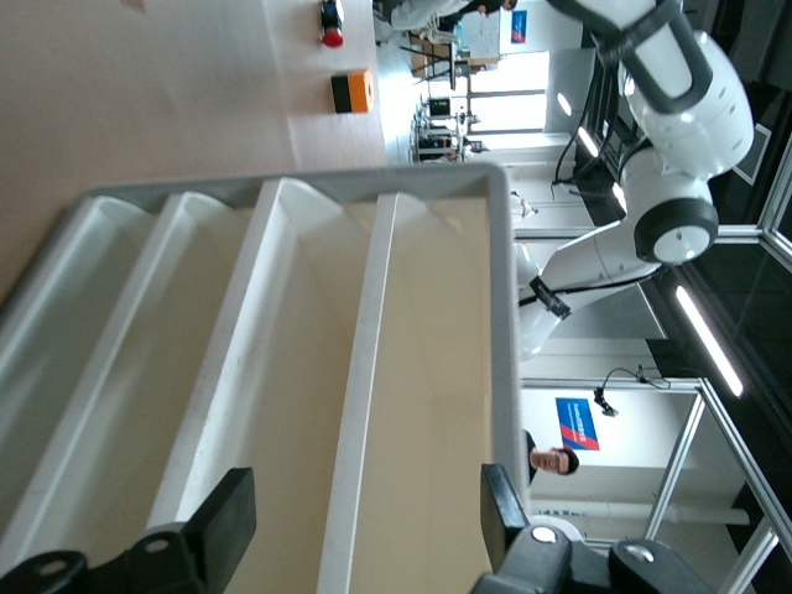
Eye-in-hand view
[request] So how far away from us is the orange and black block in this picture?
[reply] 90.8 cm.
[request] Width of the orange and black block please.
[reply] 7.5 cm.
